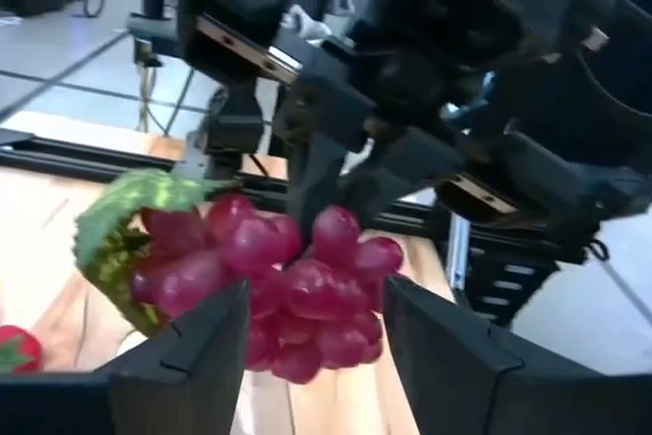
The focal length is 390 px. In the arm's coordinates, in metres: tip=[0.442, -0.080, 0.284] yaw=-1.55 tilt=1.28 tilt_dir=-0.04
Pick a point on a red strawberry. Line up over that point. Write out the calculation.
Red strawberry: pixel (0, 349)
Going straight down, the gripper lands at: (287, 382)
Error right in the image ≈ -0.207 m
Error up in the image ≈ 0.115 m
Image right, in the arm's axes = (cos(yaw), sin(yaw)) = (cos(-1.55), sin(-1.55)) = (0.021, -1.000)
Image up, in the arm's axes = (-sin(yaw), cos(yaw)) = (1.000, 0.021)
Move = error right × image right + error up × image up = -0.207 × (0.021, -1.000) + 0.115 × (1.000, 0.021) = (0.111, 0.209) m
Target = tip + move = (0.442, -0.080) + (0.111, 0.209) = (0.553, 0.129) m
Distance to move = √(0.111² + 0.209²) = 0.237 m
Already lined up (within 0.02 m)? 0.237 ≥ 0.02, so no
